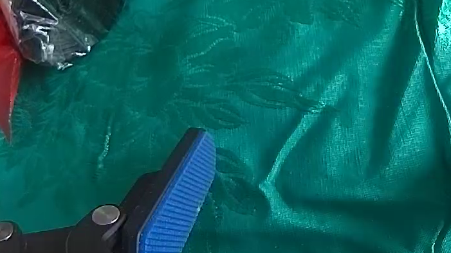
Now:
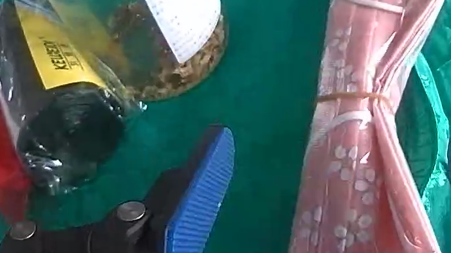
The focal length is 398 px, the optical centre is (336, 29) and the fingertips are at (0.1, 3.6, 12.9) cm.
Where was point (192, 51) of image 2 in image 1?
out of view
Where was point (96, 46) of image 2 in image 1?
out of view
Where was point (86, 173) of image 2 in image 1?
[81, 46]
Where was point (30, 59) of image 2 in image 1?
out of view
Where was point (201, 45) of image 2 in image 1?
out of view
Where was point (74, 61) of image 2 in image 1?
out of view
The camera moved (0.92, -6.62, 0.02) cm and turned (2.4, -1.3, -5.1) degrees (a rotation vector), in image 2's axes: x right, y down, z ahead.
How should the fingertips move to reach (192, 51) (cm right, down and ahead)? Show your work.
Same point in image 1: out of view, so can't triangulate
Estimated depth ~ 18.5 cm
Right of the camera ~ -7.0 cm
Down from the camera ~ 1.1 cm
Offset = (right, down, depth) - fingertips = (-7.0, 1.1, 18.5) - (0.1, 3.6, 12.9) = (-7.1, -2.5, 5.6) cm
Would the fingertips close on that exact spot? no
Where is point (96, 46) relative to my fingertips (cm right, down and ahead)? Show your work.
Same point in image 1: out of view, so can't triangulate
Estimated depth ~ 15.9 cm
Right of the camera ~ -11.0 cm
Down from the camera ~ 0.8 cm
Offset = (right, down, depth) - fingertips = (-11.0, 0.8, 15.9) - (0.1, 3.6, 12.9) = (-11.1, -2.8, 3.0) cm
Would the fingertips close on that exact spot? no
